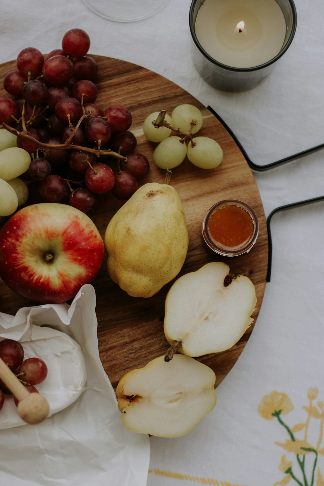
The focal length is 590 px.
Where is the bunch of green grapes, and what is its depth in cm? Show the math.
Location: (178, 143)
Edges: (144, 120), (221, 160)
Size in pixels = √((221 - 144)² + (160 - 120)²) = 87 px
Real size ≈ 7.1 cm
Depth = focal length × real size / size in pixels = 590 × 7.1 / 87 = 48.1 cm
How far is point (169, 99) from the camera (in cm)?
50.9
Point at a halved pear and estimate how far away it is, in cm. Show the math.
Location: (166, 396)
Edges: (120, 410), (214, 381)
Size in pixels = √((214 - 120)² + (410 - 381)²) = 98 px
Real size ≈ 7.9 cm
Depth = focal length × real size / size in pixels = 590 × 7.9 / 98 = 47.6 cm
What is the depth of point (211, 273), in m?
0.482
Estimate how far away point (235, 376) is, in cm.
52.5
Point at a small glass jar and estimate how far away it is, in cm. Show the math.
Location: (230, 228)
Edges: (225, 256), (234, 199)
Size in pixels = √((234 - 225)² + (256 - 199)²) = 58 px
Real size ≈ 4.7 cm
Depth = focal length × real size / size in pixels = 590 × 4.7 / 58 = 47.8 cm
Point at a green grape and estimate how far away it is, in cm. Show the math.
Location: (205, 152)
Edges: (188, 145), (221, 160)
Size in pixels = √((221 - 188)² + (160 - 145)²) = 36 px
Real size ≈ 3.0 cm
Depth = focal length × real size / size in pixels = 590 × 3.0 / 36 = 49.2 cm
